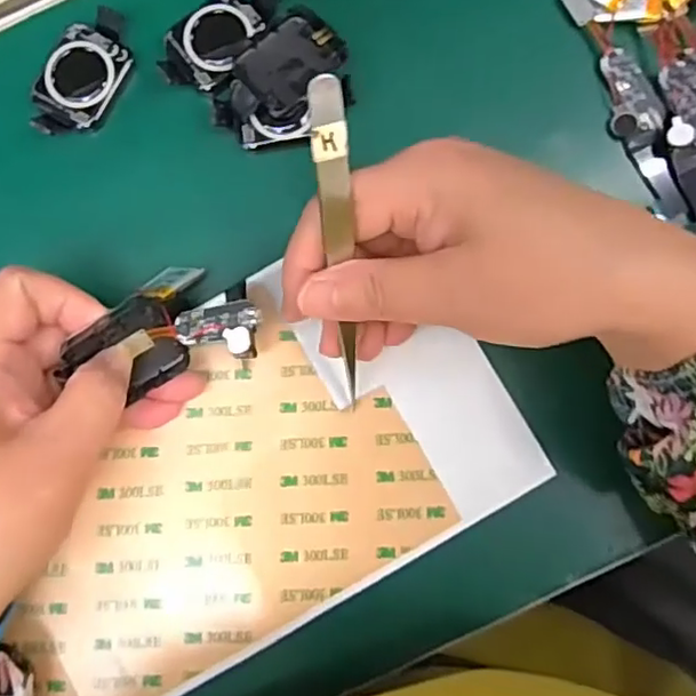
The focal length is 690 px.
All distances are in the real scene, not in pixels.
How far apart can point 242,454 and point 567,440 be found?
124 millimetres

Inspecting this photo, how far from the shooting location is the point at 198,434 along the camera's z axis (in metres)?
0.274

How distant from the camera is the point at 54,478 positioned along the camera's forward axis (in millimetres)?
212

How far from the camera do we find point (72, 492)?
0.719 ft

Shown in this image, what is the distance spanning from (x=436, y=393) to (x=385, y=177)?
99 mm

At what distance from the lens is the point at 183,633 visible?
0.274m

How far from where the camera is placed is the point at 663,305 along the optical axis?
20.7 centimetres

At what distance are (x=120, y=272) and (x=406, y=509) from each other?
0.151 m

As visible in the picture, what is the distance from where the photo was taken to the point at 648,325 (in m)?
0.207

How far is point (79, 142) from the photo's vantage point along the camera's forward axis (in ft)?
0.894

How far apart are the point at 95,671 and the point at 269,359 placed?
0.136 meters

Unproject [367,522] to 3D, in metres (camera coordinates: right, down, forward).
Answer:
(0.005, 0.065, 0.278)

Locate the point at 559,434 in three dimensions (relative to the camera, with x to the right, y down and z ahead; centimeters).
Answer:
(7.8, 3.0, 28.0)

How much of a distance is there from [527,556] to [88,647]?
171 mm

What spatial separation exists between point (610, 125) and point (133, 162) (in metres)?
0.196

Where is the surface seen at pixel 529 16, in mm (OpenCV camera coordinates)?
(74, -139, 280)

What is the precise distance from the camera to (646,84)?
278mm

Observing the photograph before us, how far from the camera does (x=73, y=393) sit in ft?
0.717
